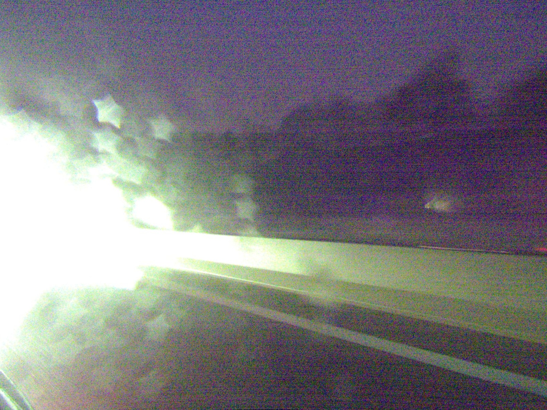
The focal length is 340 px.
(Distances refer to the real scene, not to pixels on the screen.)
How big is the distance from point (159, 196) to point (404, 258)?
214 feet

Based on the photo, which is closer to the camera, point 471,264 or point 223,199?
point 471,264

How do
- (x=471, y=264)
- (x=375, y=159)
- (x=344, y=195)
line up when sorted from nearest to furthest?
(x=471, y=264), (x=344, y=195), (x=375, y=159)

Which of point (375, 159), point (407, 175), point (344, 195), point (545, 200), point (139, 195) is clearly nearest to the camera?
point (545, 200)

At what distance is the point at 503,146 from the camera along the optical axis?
116 ft

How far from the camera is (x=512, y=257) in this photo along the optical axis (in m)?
4.12

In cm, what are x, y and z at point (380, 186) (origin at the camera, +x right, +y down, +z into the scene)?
(1048, -180, 3381)

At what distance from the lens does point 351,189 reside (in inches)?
1381

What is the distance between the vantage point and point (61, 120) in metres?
1.28

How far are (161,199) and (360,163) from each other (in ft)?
129

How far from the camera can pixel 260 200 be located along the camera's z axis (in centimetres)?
4398

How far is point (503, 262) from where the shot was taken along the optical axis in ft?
13.7

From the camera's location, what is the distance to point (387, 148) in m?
43.1

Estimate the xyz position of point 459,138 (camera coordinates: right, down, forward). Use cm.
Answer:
(2041, -713, 3788)

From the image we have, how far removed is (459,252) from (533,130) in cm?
3784

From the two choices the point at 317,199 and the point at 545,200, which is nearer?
the point at 545,200

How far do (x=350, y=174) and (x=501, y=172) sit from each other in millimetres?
17745

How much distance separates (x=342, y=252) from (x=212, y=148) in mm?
53585

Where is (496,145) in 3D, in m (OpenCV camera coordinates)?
(22.96, -5.93, 35.63)

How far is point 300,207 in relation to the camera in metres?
38.9

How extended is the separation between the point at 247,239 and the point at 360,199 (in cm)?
2951

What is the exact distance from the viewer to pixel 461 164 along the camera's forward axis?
36.4 m

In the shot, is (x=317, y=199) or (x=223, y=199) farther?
(x=223, y=199)
